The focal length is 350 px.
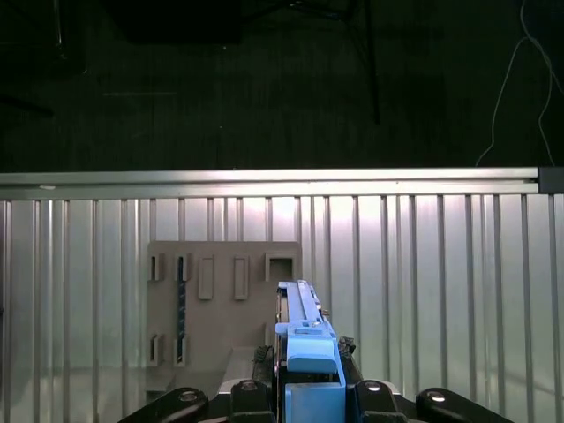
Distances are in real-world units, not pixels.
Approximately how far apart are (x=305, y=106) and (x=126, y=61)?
0.682m

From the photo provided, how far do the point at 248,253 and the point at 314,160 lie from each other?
88.3 cm

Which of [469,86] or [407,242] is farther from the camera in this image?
[469,86]

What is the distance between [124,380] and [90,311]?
0.341ft

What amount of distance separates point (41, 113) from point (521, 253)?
4.939ft

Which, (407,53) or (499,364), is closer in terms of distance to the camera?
(499,364)

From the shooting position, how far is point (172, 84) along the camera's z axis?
1.289 meters

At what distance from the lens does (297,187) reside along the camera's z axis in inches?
18.95

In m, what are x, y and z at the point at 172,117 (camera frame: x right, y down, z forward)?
(-0.402, -0.347, 1.286)

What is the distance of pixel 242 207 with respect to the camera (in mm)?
479

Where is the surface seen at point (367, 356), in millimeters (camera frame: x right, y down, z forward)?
(117, 198, 474)

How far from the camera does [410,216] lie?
1.586 ft

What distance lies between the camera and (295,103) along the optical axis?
1300mm

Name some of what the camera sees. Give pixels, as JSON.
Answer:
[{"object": "disk", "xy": [304, 328]}]

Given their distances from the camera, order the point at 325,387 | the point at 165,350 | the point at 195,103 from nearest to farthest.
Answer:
the point at 325,387
the point at 165,350
the point at 195,103

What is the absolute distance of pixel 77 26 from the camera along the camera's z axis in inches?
50.56

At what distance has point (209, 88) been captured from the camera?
1.292m

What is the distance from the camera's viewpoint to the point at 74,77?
1279 mm
